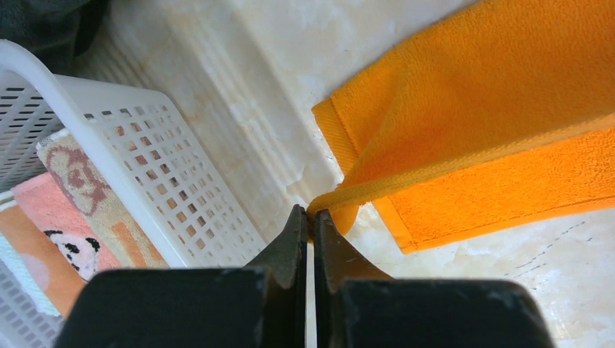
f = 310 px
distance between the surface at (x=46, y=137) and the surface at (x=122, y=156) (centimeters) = 10.2
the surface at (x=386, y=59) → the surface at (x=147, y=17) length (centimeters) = 18.1
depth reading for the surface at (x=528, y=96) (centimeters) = 17.0
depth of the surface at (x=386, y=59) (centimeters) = 18.4
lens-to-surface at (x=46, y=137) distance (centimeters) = 22.3
